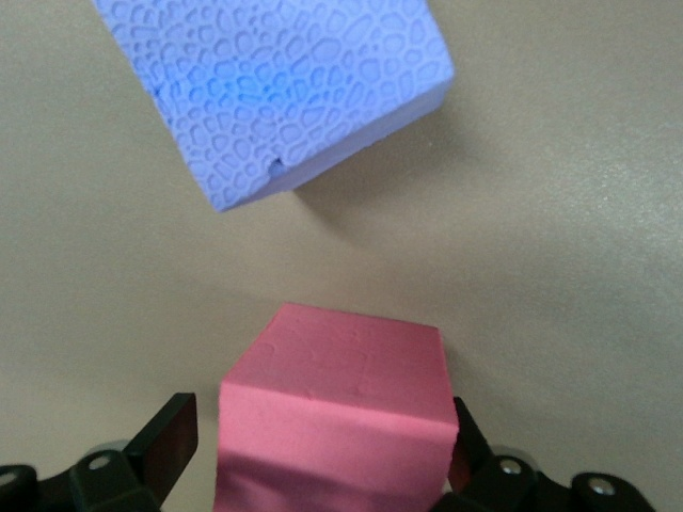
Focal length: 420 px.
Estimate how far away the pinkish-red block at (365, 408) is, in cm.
10.6
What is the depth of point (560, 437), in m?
0.159
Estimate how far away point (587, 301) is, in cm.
14.5
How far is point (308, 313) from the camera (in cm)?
15.1
